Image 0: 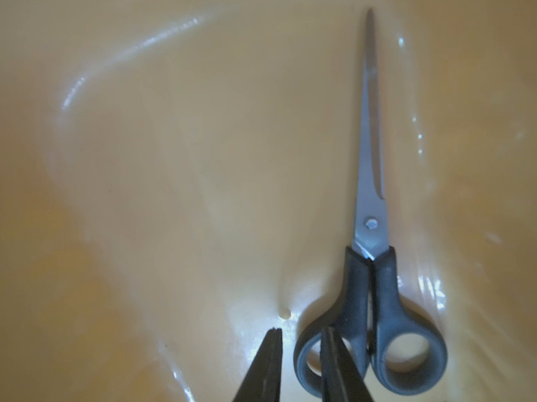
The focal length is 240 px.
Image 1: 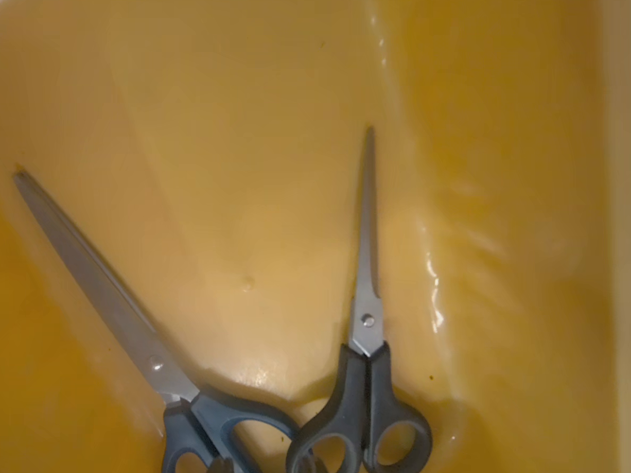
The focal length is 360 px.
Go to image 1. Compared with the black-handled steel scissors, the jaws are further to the right in the image.
